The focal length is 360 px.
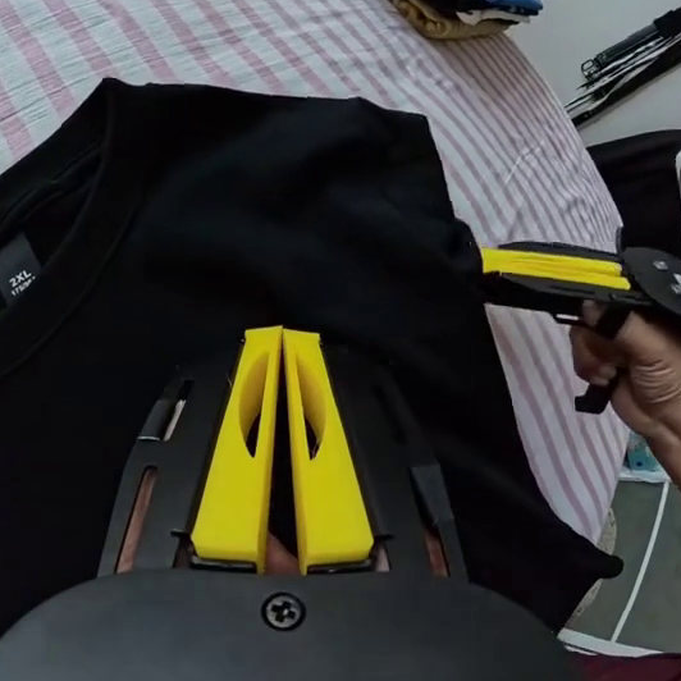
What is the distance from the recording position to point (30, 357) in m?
0.134

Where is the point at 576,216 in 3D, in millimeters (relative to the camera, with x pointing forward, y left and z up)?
(515, -395, 195)

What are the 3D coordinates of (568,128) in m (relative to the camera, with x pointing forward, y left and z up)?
(0.607, -0.497, 0.427)

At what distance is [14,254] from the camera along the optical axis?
0.443 ft

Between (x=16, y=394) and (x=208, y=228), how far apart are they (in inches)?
5.42

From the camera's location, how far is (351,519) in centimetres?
6.9

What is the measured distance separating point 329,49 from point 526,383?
1.294ft

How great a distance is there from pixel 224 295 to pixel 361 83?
270 mm

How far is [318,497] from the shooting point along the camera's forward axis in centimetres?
7.2

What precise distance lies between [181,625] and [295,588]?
0.019 m

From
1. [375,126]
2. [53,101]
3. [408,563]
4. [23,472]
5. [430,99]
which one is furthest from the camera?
[430,99]

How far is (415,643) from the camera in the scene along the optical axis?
0.045 m

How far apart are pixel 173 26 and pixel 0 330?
0.273m

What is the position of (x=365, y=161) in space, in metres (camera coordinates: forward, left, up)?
(0.258, -0.023, 0.135)

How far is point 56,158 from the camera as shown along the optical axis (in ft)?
0.490

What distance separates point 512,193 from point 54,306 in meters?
0.475

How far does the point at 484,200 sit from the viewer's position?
370 mm

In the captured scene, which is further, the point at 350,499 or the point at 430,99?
the point at 430,99

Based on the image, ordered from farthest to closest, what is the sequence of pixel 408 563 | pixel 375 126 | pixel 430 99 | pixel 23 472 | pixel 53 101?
1. pixel 430 99
2. pixel 375 126
3. pixel 53 101
4. pixel 23 472
5. pixel 408 563

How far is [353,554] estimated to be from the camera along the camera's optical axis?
0.064m

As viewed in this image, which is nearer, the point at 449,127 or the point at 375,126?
the point at 375,126

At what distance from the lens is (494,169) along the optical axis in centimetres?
39.7

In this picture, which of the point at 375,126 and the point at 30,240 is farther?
the point at 375,126
